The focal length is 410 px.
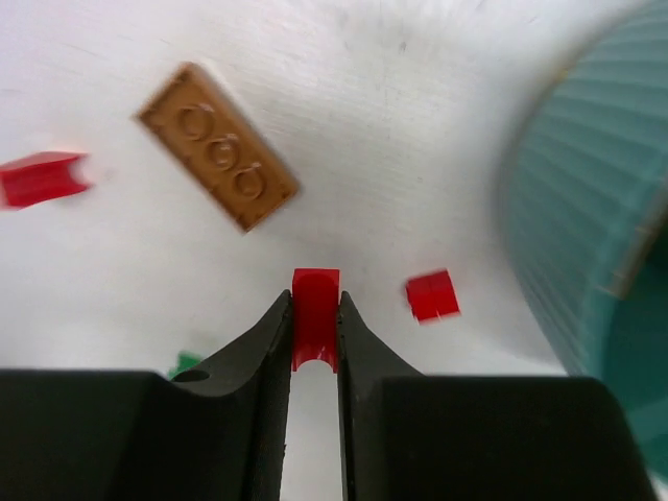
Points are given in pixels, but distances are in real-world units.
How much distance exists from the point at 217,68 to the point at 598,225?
0.14 meters

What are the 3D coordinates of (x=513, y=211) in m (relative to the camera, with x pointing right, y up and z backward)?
(0.066, 0.017, -0.150)

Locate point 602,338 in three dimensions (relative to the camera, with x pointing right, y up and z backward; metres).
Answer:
(0.064, -0.019, -0.096)

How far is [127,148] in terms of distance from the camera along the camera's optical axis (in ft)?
0.59

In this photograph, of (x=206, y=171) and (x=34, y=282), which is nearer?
(x=206, y=171)

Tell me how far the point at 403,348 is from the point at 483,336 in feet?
0.14

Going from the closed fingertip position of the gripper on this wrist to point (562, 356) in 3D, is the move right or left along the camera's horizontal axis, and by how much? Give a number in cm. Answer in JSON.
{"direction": "right", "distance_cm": 7.1}

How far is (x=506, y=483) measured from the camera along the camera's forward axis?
0.03m

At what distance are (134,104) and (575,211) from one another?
0.17 m

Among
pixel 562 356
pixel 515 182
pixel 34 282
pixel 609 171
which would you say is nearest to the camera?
pixel 609 171

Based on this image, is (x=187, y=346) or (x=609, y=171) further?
(x=187, y=346)

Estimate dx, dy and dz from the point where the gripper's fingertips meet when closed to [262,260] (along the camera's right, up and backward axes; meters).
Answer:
(-0.029, 0.015, -0.051)

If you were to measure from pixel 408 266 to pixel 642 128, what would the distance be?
4.63 inches

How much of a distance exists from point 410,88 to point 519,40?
0.139ft

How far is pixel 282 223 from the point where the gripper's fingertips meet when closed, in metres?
0.06

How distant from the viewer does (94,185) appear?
0.19m

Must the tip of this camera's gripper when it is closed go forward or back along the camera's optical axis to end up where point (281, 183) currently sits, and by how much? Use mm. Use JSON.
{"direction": "forward", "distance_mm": 25}

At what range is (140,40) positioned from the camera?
0.16 meters

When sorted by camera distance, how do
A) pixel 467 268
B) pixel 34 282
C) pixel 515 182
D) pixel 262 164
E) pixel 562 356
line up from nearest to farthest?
pixel 562 356 < pixel 515 182 < pixel 262 164 < pixel 467 268 < pixel 34 282

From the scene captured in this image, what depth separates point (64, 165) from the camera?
6.93 inches

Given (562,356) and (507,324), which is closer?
(562,356)

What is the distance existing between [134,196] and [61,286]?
7.3cm

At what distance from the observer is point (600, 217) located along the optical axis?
0.300 feet

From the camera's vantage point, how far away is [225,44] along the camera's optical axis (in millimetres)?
158

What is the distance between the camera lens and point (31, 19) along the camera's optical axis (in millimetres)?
159

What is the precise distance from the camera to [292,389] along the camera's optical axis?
0.780ft

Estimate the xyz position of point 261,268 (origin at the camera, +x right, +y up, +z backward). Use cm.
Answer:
(-3.6, -0.6, -20.2)
